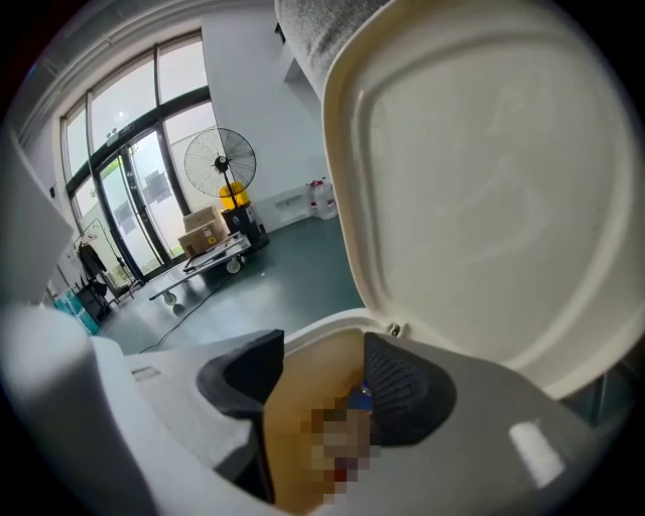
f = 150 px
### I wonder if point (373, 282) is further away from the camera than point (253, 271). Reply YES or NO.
NO.

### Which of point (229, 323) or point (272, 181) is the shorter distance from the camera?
Point (229, 323).

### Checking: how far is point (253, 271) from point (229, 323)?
1.9 ft.

